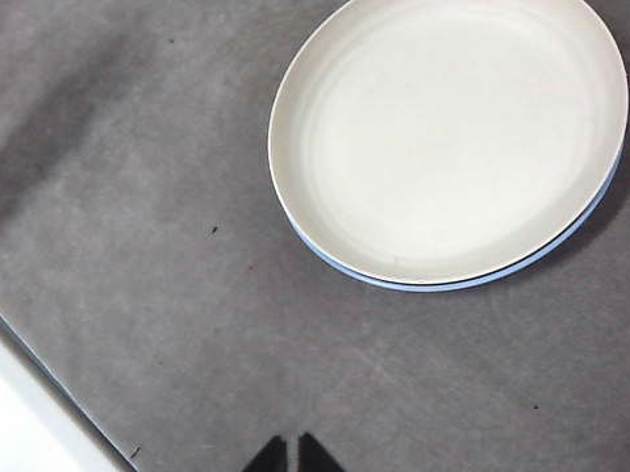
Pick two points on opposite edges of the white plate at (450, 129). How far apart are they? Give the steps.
True size: about 19.9 cm
Opposite edges: (268, 145), (622, 145)
Apparent size = 622 - 268 = 354 px
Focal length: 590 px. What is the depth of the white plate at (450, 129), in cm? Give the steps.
Distance = focal length * true size / apparent size = 590 * 19.9 / 354 = 33.2 cm
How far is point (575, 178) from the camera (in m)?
0.323
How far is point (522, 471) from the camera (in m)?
0.302
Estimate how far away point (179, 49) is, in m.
0.475
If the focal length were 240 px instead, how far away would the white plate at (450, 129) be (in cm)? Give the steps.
Distance = focal length * true size / apparent size = 240 * 19.9 / 354 = 13.5 cm
